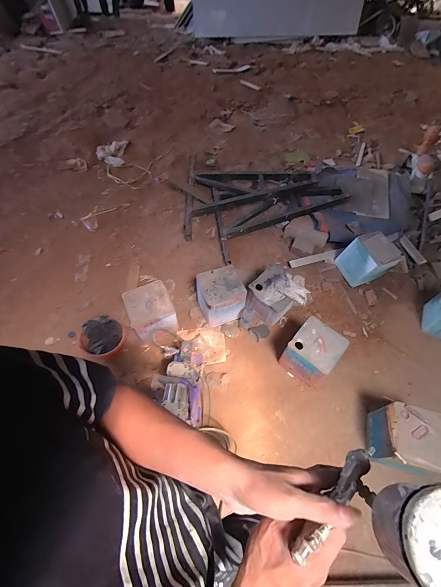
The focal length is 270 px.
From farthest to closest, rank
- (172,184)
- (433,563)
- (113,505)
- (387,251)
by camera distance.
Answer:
(172,184)
(387,251)
(113,505)
(433,563)

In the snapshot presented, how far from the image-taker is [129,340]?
1.582 m

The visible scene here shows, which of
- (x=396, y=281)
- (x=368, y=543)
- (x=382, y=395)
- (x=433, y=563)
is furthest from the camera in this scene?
(x=396, y=281)

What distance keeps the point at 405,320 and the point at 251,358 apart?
1.014 meters

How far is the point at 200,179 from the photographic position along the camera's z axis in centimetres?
213.5

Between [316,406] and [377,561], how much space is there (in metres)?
0.590

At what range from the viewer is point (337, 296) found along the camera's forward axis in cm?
177.2

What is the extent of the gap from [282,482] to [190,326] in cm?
138.8

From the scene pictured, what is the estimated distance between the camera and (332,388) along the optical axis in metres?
1.444

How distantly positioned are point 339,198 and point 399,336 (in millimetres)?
1007

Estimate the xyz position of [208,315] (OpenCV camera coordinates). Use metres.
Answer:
(-0.069, 0.125, 1.536)

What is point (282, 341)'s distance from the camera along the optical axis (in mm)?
1626

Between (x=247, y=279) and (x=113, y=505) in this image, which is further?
(x=247, y=279)

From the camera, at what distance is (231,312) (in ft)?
5.229

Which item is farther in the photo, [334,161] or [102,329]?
[334,161]

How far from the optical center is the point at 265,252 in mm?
1923

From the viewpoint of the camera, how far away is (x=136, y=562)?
26.1cm

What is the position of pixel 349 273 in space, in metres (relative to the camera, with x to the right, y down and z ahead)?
(0.843, -0.134, 1.778)

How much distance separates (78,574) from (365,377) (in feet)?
5.260

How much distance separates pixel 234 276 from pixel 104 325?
76.9 centimetres

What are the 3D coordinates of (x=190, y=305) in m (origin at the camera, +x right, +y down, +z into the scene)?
(-0.197, 0.080, 1.738)

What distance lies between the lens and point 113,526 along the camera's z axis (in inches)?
9.73
